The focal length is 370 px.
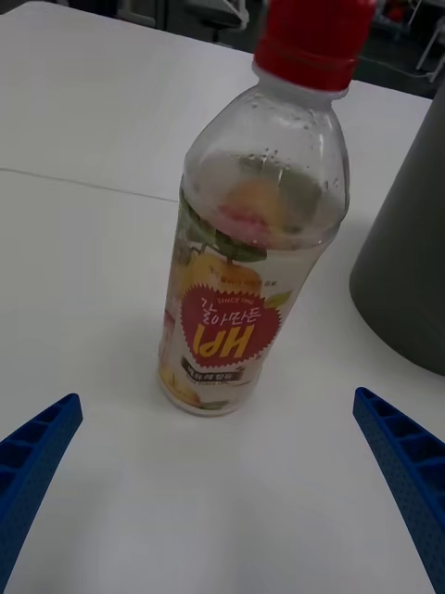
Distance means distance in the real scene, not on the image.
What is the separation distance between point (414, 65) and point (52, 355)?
15.712 ft

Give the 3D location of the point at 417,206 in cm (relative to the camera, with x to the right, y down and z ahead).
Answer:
(13.7, -6.4, 25.2)

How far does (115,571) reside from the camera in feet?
0.57

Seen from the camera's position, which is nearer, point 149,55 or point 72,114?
point 72,114

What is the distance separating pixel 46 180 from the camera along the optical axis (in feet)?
1.20

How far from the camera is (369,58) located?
3673 mm

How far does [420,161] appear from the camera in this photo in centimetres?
24.9

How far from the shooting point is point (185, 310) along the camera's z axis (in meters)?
0.18

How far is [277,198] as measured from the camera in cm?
12.6

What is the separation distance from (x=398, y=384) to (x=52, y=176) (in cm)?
37.5

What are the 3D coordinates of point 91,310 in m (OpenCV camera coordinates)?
(-0.097, 0.009, 0.273)

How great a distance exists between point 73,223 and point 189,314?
0.21 metres

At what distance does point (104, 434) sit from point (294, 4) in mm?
218

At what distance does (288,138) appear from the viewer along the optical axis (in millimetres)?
120

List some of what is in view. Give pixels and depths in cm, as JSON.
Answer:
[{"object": "plastic bottle", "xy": [251, 242], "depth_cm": 13.6}, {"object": "gray bin", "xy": [408, 279], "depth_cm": 26.9}]

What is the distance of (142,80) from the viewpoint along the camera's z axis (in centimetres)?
57.4

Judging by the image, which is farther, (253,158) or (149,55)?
(149,55)
